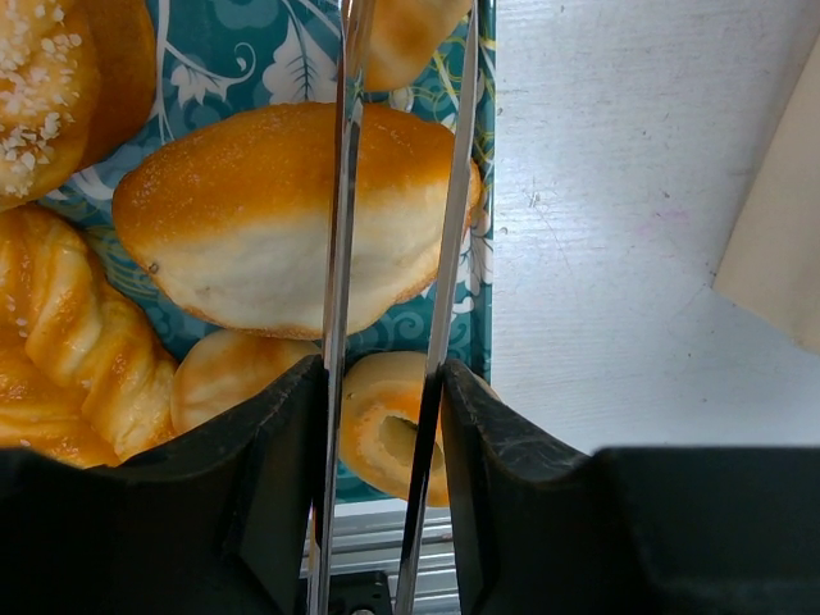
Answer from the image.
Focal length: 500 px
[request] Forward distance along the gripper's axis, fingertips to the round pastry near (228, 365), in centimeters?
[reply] approximately 3.8 cm
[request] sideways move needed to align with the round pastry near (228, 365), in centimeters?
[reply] left by 6.9 cm
